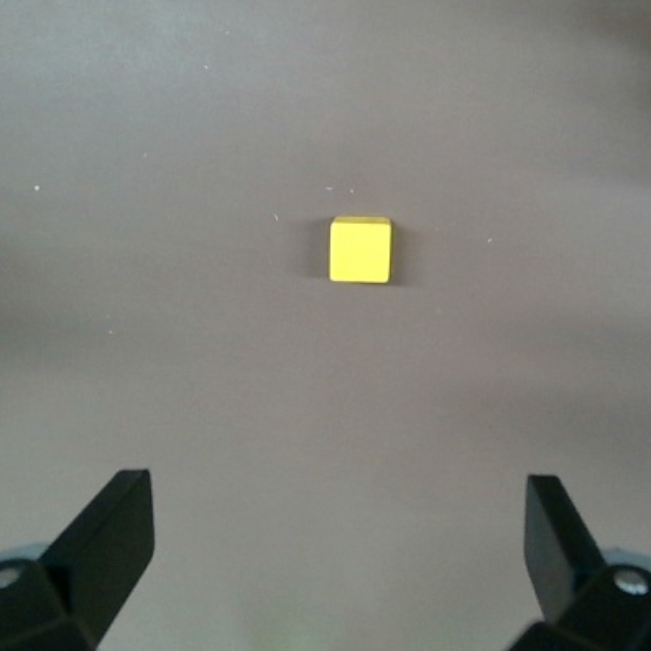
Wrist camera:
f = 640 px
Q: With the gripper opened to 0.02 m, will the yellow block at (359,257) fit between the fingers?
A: Nope.
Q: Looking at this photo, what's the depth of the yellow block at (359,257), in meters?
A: 0.531
